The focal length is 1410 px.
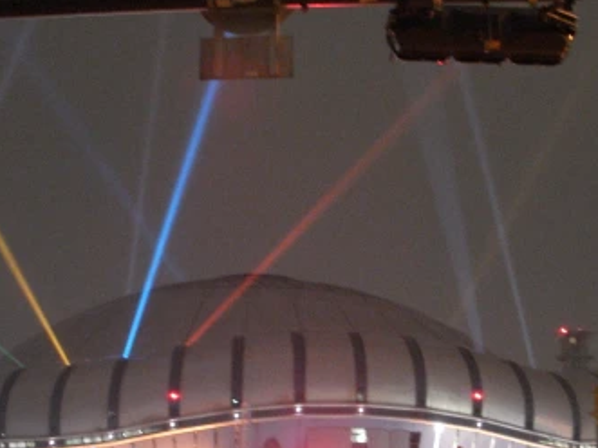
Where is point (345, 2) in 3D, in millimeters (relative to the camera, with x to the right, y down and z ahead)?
(303, -1422, 9220)

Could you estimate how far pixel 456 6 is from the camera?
29.4 ft

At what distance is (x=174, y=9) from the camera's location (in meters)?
9.23

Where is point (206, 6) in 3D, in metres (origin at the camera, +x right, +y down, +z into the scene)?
(-0.60, -1.40, 9.21)

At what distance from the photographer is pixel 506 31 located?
28.9ft

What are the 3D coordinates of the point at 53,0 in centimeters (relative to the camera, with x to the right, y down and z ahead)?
(-161, -146, 938)

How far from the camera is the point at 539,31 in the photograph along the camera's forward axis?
8809 mm

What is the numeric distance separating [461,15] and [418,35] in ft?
0.97

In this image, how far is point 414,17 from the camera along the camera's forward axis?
8.91 metres

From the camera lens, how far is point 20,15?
9358mm

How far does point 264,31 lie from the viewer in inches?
369

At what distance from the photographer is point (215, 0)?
9223mm

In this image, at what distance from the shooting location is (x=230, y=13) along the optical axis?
927 centimetres
